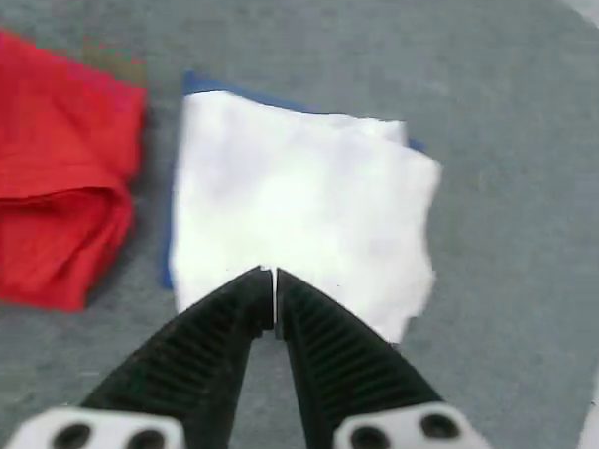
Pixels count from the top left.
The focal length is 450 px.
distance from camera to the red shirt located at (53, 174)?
It's roughly 25.3 centimetres from the lens.
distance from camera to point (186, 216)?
It's roughly 26.1 centimetres from the lens.
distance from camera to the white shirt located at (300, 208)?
It's roughly 28.6 centimetres from the lens.
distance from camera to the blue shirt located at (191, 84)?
It's roughly 28.8 centimetres from the lens.
